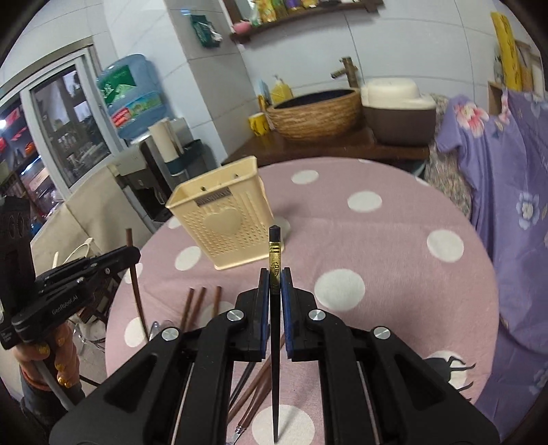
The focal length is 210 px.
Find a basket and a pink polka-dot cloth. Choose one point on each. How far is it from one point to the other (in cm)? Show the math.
Basket: at (223, 209), depth: about 28.8 cm
Pink polka-dot cloth: at (383, 251), depth: about 28.9 cm
Gap across the image: about 24.5 cm
Depth gap = 28.9 - 28.8 = 0.1 cm
Distance = sqrt(gap across the image^2 + depth gap^2) = sqrt(24.5^2 + 0.1^2) = 24.5 cm
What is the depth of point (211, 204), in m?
0.280
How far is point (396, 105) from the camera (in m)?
0.414
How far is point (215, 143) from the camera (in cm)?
87.2
